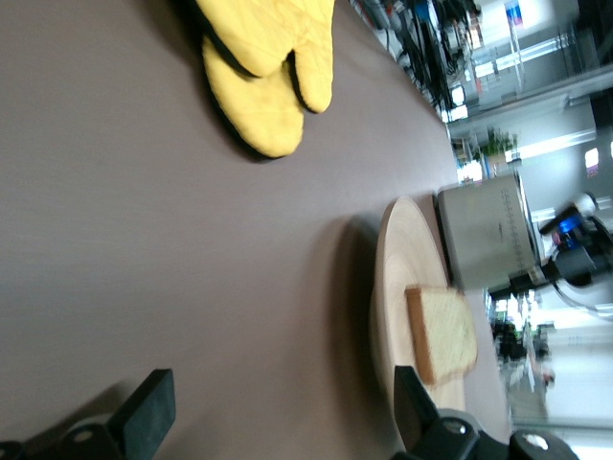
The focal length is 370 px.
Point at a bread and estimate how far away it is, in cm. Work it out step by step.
Pixel: (439, 310)
Edge pixels: (436, 287), (450, 377)
Span in pixels = sqrt((450 - 436)^2 + (377 - 287)^2) = 91 px
True span ≈ 9.5 cm
Depth = focal length * true span / span in pixels = 370 * 9.5 / 91 = 38.6 cm
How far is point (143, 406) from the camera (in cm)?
12.2
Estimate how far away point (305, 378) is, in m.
0.246
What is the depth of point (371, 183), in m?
0.463
